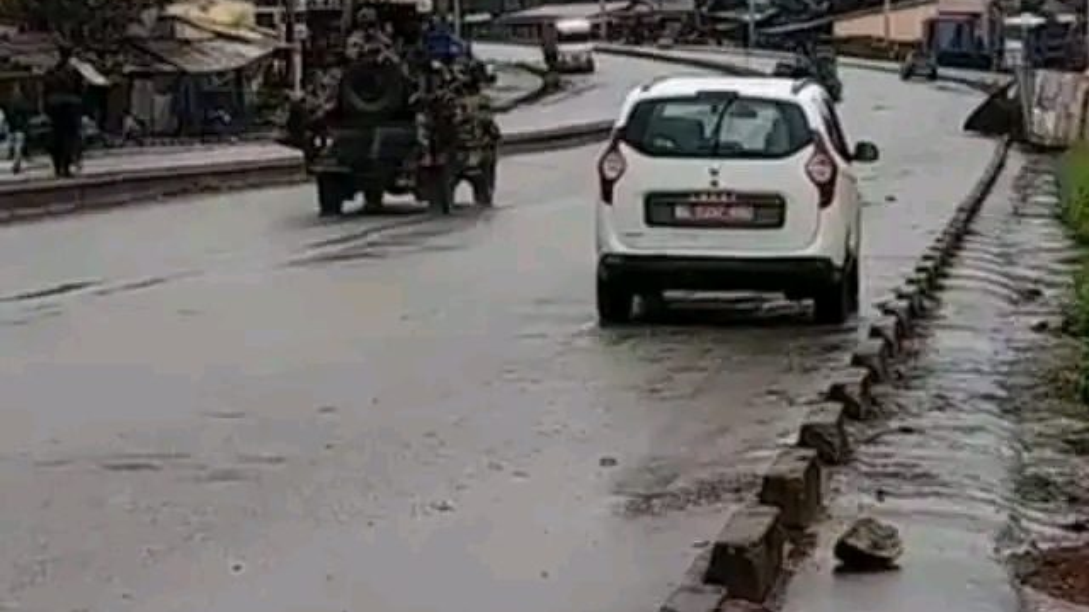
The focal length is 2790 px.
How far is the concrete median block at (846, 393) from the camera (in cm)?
1443.4
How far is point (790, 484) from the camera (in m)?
10.72
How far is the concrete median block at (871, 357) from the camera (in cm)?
1628.1
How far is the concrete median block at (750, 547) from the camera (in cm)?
907.8
